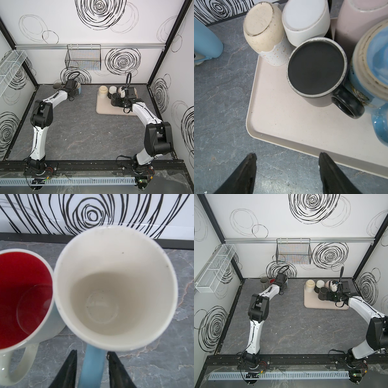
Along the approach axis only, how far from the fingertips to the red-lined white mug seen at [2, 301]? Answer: 5.3 centimeters
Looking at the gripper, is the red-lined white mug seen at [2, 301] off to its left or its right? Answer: left
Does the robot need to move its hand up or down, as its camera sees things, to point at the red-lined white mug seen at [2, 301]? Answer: up
